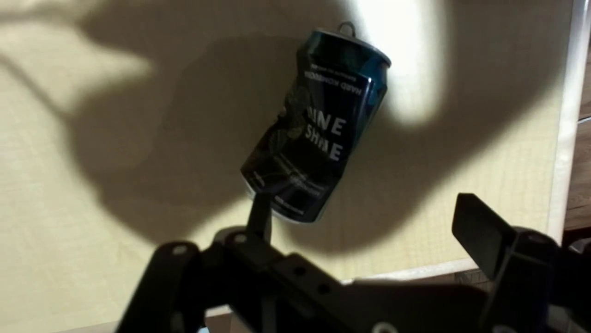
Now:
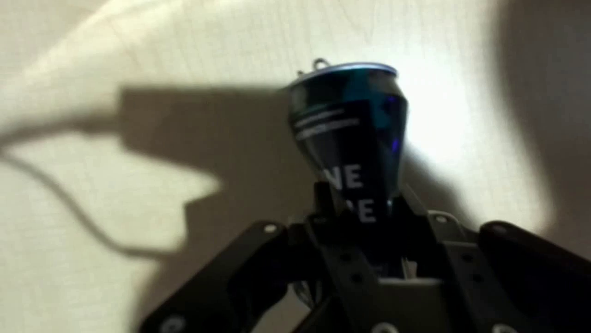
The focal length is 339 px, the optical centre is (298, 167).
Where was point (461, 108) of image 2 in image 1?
hidden
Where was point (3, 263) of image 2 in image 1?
out of view
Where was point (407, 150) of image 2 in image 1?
hidden
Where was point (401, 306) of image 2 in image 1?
on the gripper
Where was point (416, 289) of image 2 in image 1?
on the gripper
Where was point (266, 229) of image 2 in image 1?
on the gripper
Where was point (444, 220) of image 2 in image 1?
on the gripper
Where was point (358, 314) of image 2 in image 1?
on the gripper
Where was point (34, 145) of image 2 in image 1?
out of view
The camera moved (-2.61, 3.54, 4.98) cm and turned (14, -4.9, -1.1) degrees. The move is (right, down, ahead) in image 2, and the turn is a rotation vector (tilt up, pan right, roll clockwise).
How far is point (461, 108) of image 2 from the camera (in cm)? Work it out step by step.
Match in image 1: hidden, so can't triangulate
Estimated depth ≈ 20.7 cm
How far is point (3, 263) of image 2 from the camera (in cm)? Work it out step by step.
Match in image 1: out of view, so can't triangulate
Estimated depth ≈ 22.7 cm
